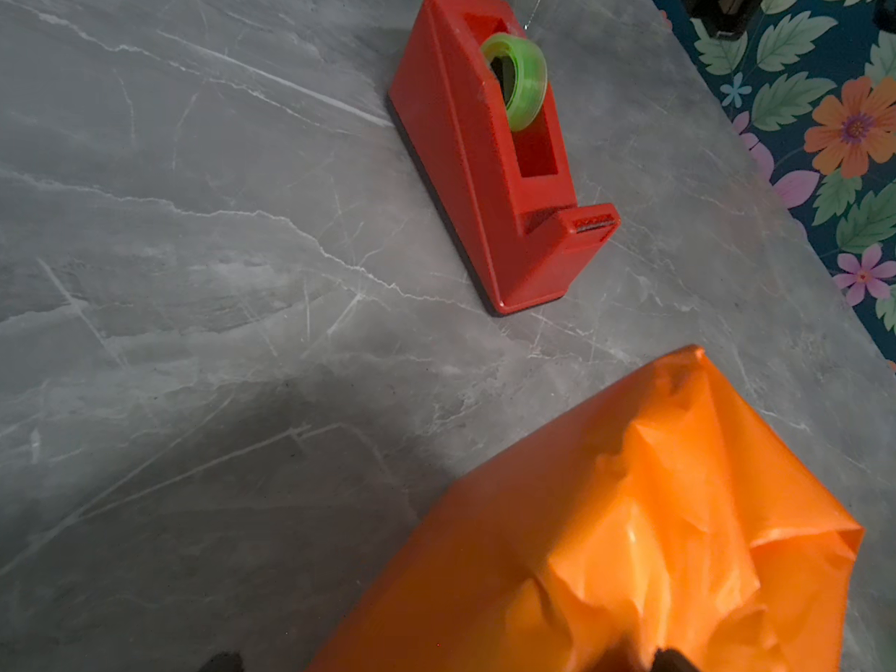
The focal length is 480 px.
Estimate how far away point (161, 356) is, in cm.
19.2
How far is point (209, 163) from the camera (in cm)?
22.9
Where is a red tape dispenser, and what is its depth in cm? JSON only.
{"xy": [470, 89], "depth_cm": 24.4}
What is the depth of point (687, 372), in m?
0.116
